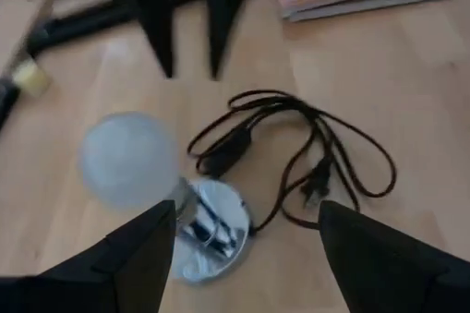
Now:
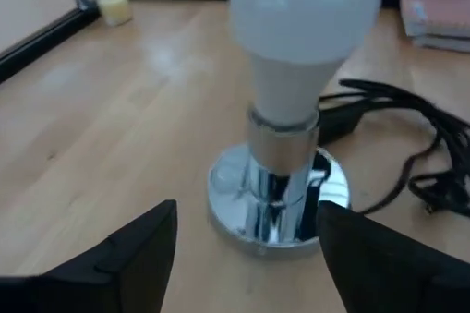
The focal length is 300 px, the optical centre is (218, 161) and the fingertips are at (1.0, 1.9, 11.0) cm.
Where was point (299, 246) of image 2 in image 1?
[224, 270]
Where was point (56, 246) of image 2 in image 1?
out of view
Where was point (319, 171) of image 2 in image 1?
[222, 205]
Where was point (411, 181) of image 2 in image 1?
[299, 181]
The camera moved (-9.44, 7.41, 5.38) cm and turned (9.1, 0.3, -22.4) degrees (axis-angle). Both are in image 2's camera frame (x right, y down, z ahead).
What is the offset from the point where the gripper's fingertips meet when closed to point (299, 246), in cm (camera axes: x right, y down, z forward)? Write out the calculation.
In image 1: (224, 270)
Lens distortion: small
Without the rotation = (224, 270) rotated by (-9.1, -0.3, 22.4) degrees = (168, 320)
Parallax in x = 168 − 299 = -131 px
Pixels from centre = 168 − 218 = -50 px
Depth = (focal length × move right − pixels from centre × move ahead) ÷ parallax = (300 × (-9.44) − (-50) × 5.38) ÷ (-131) = (-2832 − (-269)) ÷ (-131) = -2563 ÷ (-131) = 19.6 cm
Right of the camera = (x − centre x) × depth ÷ focal length = (299 − 218) × 19.6 ÷ 300 = 5.3 cm
Down from the camera = (y − centre y) × depth ÷ focal length = (246 − 161) × 19.6 ÷ 300 = 5.6 cm
From the fingertips = (right, down, depth) − fingertips = (5.3, 5.6, 19.6) − (1.0, 1.9, 11.0) = (4.3, 3.7, 8.6) cm
Would closing now pinch that exact spot? no
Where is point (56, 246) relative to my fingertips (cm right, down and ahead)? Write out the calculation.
In image 1: out of view, so can't triangulate
Depth ≈ 20.7 cm
Right of the camera ≈ -11.3 cm
Down from the camera ≈ 6.0 cm
From the fingertips = (right, down, depth) − fingertips = (-11.3, 6.0, 20.7) − (1.0, 1.9, 11.0) = (-12.3, 4.1, 9.7) cm
Would closing now pinch that exact spot? no
